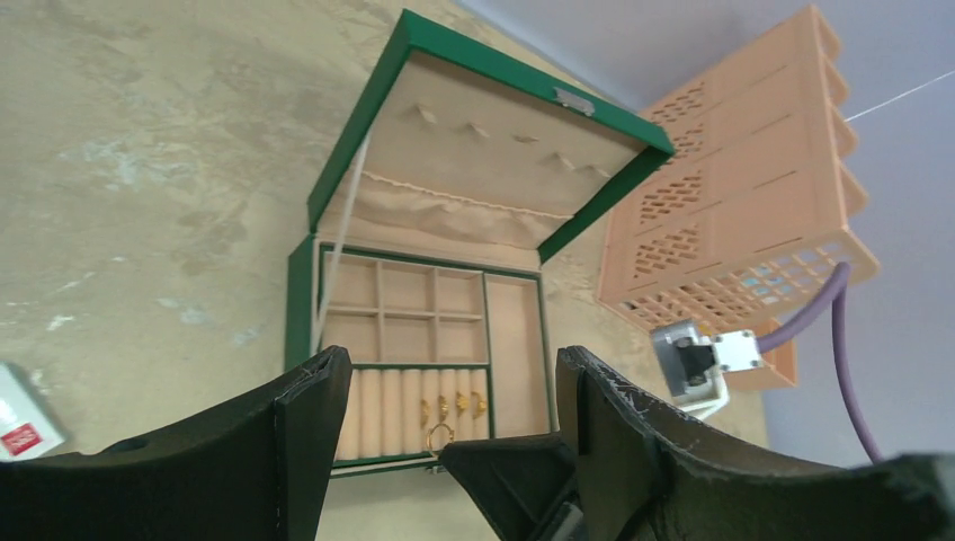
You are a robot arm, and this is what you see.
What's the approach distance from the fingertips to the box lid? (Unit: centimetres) 22.3 cm
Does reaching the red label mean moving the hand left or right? Left
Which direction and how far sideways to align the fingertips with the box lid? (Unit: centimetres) 2.5 cm to the right
